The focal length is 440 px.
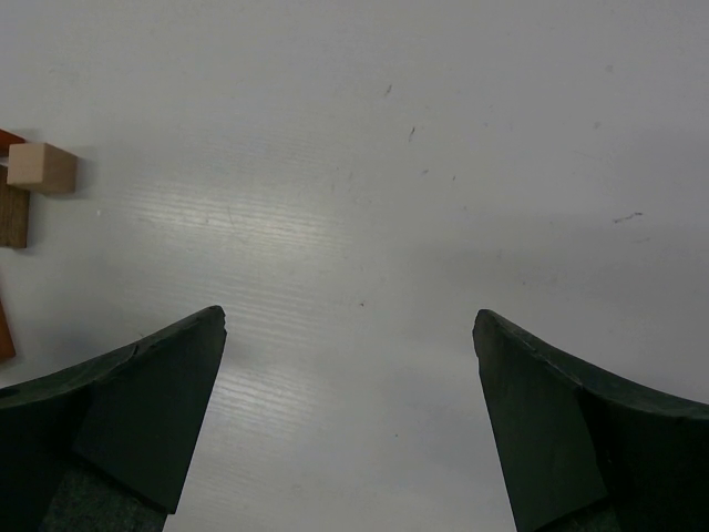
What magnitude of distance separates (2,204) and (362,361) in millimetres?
289

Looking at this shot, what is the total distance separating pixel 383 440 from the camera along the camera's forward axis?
0.28 meters

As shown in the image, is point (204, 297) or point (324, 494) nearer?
point (324, 494)

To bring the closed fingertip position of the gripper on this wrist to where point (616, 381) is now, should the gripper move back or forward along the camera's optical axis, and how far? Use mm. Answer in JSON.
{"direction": "back", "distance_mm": 64}

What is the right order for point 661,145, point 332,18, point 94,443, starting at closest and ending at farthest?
point 94,443
point 661,145
point 332,18

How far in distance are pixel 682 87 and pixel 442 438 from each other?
274 mm

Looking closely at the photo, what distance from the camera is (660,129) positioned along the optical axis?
277mm

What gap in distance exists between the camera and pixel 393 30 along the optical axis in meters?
0.31

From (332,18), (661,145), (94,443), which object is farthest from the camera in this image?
(332,18)

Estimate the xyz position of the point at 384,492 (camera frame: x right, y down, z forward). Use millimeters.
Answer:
(14, 148, 280)

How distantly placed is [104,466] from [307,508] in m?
0.24

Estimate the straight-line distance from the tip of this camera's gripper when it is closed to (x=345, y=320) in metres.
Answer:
0.15

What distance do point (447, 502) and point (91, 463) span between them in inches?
9.83

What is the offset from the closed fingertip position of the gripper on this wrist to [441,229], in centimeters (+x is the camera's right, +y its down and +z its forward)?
(5.7, -4.1, 14.1)

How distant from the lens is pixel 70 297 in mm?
325

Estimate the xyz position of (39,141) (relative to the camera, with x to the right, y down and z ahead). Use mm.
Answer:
(-257, -97, 342)

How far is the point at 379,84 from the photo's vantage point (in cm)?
30.6

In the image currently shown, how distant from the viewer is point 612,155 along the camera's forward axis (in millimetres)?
279

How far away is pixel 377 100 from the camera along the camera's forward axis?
1.002 ft

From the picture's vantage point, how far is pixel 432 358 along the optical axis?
0.931 ft

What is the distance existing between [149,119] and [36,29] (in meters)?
0.13

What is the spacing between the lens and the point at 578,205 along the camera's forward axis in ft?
0.92

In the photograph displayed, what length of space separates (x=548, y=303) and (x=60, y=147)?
1.247 ft

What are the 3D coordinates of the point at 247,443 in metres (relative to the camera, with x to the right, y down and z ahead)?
(-0.079, 0.123, 0.296)

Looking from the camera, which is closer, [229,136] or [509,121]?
[509,121]

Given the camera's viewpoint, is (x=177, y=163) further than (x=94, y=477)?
Yes

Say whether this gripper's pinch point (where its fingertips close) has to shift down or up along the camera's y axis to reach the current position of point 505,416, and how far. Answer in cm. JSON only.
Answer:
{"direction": "down", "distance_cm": 2.2}
